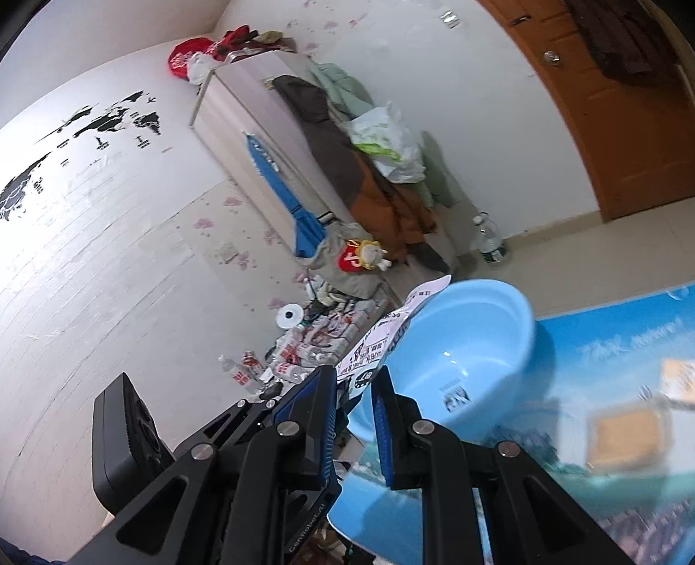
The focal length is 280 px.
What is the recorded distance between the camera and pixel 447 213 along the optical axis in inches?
66.33

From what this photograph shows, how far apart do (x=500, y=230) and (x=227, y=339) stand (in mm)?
1649

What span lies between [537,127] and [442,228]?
0.92 metres

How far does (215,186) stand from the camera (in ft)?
4.30

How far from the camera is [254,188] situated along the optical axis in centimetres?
133.9

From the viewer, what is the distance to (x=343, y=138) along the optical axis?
1.06 metres

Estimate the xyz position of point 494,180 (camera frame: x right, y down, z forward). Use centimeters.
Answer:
(82.9, -58.8, 137.3)

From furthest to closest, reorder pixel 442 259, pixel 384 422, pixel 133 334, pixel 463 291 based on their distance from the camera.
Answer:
pixel 442 259, pixel 133 334, pixel 463 291, pixel 384 422

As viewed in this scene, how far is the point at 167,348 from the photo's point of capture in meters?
1.03

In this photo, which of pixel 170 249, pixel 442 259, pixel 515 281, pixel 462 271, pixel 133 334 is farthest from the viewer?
pixel 462 271

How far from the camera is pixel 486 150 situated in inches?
50.83

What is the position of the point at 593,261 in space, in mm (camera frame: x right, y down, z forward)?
(1181, -122, 975)

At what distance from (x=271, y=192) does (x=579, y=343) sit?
4.393ft

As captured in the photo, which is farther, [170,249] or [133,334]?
[170,249]

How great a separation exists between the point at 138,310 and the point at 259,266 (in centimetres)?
64.7

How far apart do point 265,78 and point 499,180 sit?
134.0 cm

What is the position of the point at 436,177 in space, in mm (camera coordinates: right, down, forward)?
(449, -540, 1323)

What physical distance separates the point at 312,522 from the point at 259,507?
4.16 inches

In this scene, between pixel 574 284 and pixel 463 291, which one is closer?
pixel 463 291

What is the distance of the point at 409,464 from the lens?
6.5 cm

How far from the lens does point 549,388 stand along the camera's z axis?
0.841ft

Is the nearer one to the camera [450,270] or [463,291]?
[463,291]

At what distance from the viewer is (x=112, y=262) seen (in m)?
0.94
